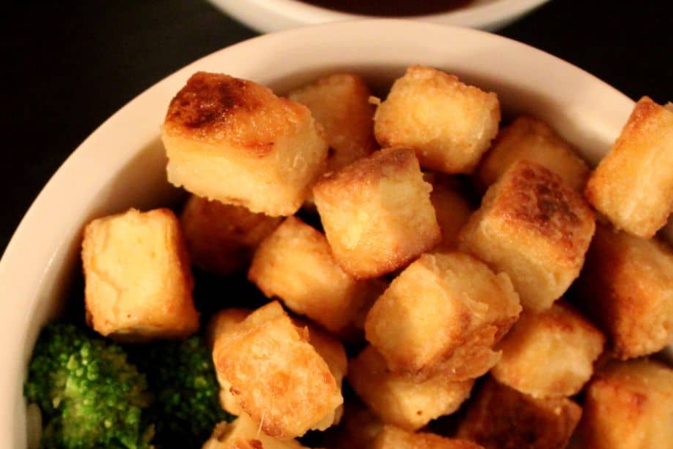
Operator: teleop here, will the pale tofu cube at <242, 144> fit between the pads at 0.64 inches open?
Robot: no
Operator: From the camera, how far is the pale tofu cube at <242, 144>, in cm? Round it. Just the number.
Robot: 25
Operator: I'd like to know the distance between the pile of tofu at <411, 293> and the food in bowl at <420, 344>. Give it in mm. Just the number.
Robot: 9
